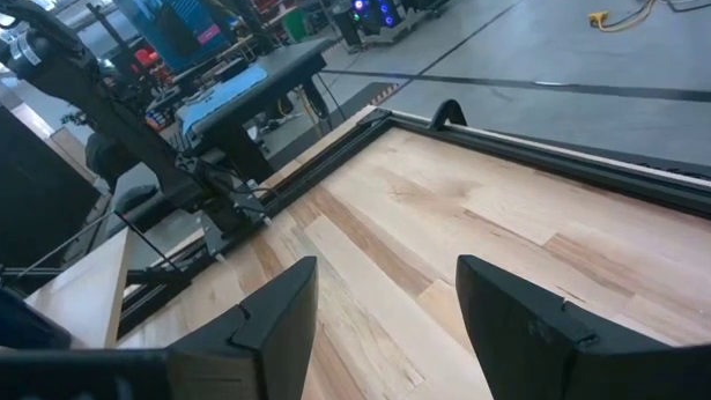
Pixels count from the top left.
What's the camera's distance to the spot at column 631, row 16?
Estimated at 246.9 cm.
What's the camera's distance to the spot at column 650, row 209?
Estimated at 35.5 cm.
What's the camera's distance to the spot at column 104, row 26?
Estimated at 420.6 cm.
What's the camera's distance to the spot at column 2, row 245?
Estimated at 304.1 cm.
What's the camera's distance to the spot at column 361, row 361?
Estimated at 37.9 cm.
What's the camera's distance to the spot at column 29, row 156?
Estimated at 378.6 cm.
